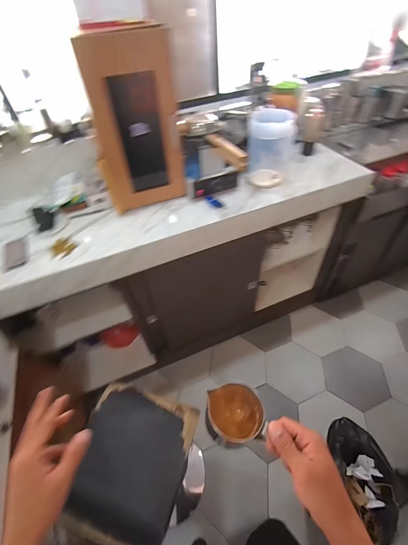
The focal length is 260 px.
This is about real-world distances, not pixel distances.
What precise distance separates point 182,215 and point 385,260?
155.1cm

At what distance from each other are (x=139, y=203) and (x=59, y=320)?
2.432ft

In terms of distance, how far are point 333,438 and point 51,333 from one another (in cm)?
131.0

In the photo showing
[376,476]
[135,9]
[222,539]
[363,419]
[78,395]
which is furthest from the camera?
[78,395]

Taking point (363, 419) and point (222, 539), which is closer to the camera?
point (222, 539)

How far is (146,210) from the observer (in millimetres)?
1051

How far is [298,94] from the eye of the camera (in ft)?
3.819

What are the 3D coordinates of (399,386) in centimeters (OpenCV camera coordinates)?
(102.8, 59.5, 138.2)

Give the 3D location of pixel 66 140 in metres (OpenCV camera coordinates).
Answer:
(-0.579, -0.555, 1.107)

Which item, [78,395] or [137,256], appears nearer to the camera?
[137,256]

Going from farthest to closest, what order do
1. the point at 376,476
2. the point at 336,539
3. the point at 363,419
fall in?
the point at 363,419
the point at 376,476
the point at 336,539

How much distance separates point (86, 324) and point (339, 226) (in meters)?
1.439

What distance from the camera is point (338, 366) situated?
1.529 metres

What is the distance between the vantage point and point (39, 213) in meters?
1.020

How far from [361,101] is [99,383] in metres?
2.109

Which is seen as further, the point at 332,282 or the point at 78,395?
the point at 332,282

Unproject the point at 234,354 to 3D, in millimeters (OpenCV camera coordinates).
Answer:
(186, 505, 1626)

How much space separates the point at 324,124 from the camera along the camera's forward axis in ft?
4.699

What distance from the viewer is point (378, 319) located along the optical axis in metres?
1.612

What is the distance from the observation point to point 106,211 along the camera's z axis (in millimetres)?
1099

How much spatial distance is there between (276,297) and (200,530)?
121.1 centimetres

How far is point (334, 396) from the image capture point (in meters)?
1.381

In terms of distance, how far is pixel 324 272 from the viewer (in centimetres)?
163.8
